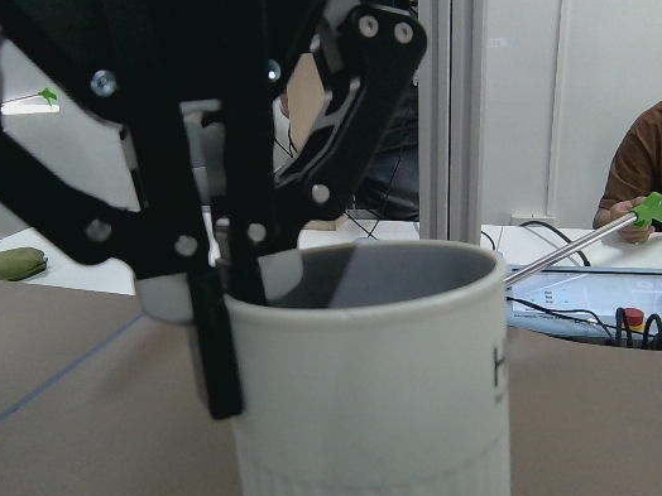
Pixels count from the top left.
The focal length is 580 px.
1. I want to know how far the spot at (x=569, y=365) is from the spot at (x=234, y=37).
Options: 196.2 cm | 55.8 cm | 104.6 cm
55.8 cm
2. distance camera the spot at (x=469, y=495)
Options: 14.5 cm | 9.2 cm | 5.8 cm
14.5 cm
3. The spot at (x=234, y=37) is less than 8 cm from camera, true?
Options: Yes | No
No
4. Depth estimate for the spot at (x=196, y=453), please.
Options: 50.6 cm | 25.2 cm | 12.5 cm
50.6 cm
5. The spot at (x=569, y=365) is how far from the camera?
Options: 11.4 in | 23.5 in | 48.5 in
23.5 in
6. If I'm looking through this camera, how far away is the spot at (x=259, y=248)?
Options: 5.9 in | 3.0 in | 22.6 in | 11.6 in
5.9 in
